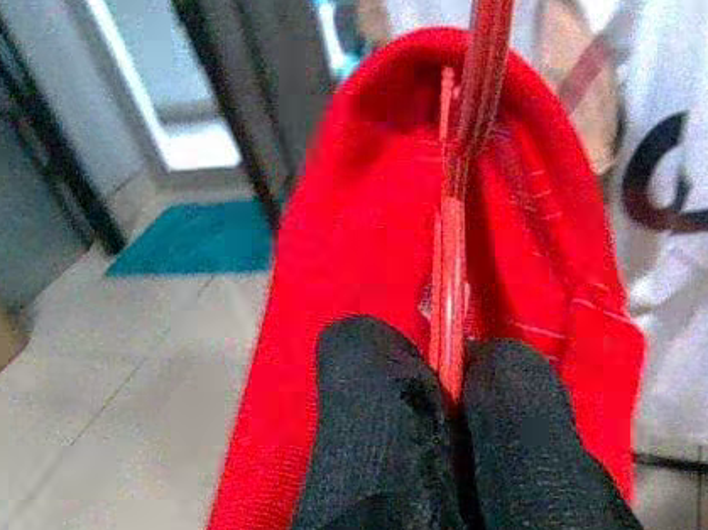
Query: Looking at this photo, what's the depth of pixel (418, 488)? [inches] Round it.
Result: 2 inches.
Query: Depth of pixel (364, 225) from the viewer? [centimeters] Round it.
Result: 15 centimeters.
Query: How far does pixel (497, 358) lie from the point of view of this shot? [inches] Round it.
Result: 3 inches.
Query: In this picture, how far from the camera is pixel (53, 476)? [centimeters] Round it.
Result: 117 centimeters.
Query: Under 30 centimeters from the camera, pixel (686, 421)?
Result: No.
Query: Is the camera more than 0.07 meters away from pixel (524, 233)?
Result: Yes.
